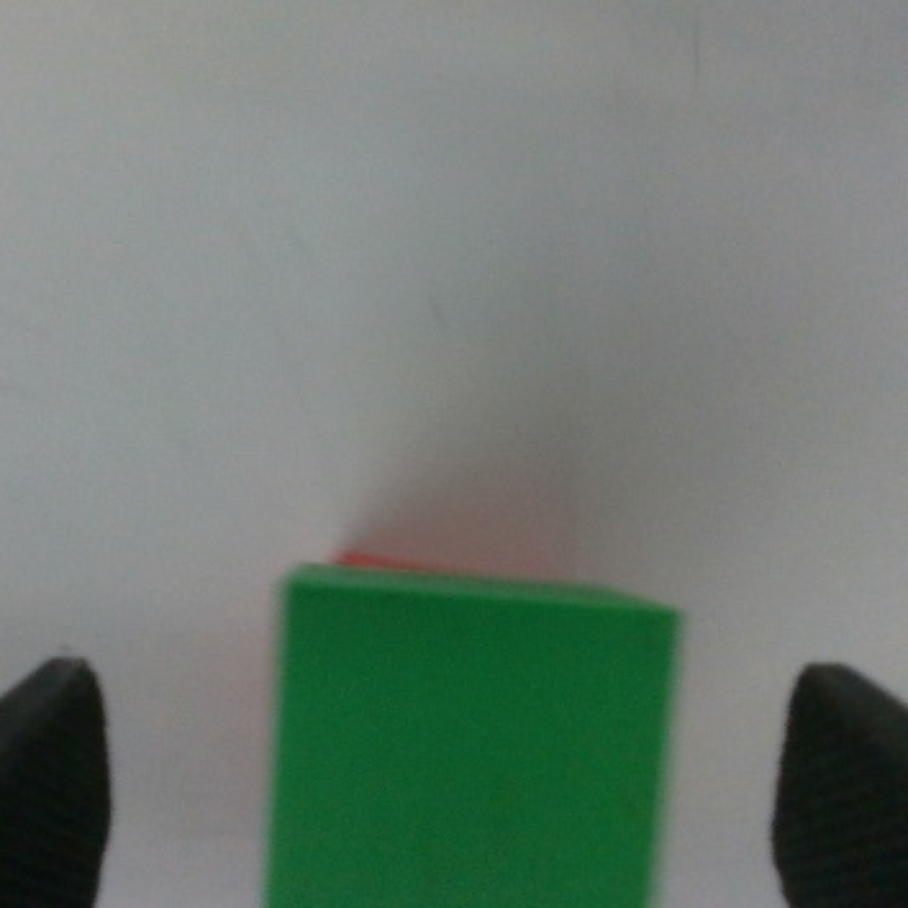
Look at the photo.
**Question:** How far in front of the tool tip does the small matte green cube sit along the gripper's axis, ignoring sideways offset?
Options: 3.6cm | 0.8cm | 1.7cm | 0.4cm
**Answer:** 3.6cm

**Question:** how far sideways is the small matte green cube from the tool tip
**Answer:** 0.7cm right.

